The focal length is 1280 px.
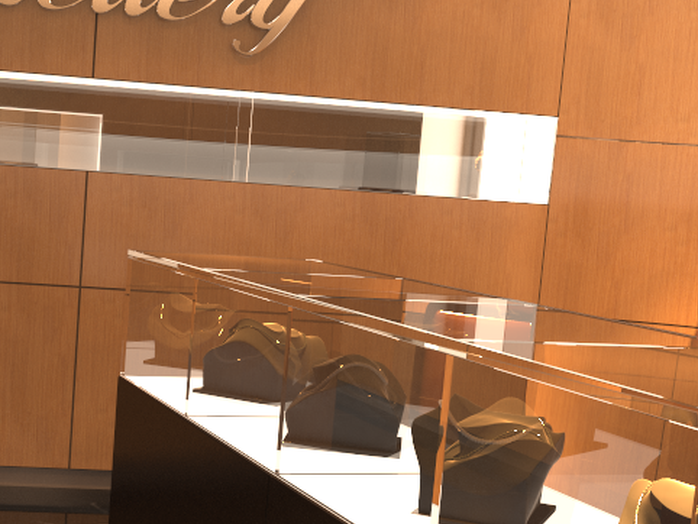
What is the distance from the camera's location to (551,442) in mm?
1742

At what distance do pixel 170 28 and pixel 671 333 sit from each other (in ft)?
12.1

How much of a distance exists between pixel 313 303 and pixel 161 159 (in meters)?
3.34

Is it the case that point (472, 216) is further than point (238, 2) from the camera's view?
Yes

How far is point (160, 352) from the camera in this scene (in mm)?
3393

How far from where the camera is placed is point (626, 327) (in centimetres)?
246

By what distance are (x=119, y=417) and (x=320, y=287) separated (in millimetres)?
1125

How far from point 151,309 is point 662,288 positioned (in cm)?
336

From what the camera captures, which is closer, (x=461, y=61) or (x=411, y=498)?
(x=411, y=498)

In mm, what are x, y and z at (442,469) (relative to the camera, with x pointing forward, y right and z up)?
(1998, 144, -322)

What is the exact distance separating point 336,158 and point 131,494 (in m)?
2.64

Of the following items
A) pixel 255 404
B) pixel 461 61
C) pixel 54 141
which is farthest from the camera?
pixel 461 61

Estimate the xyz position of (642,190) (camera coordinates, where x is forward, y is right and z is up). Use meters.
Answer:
(6.18, 1.35, 0.33)

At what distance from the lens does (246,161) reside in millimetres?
5784

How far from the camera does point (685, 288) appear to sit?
20.2 ft

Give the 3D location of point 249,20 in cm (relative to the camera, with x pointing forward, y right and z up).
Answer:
(574, -44, 106)

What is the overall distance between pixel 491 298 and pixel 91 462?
3.25 m

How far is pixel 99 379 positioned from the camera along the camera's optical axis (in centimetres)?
568

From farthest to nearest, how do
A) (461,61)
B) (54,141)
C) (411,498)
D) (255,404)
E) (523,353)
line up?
(461,61), (54,141), (255,404), (411,498), (523,353)

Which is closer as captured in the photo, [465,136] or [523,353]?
[523,353]

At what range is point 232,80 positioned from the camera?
18.8 ft

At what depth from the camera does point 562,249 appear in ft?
20.2

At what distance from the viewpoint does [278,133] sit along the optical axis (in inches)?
229
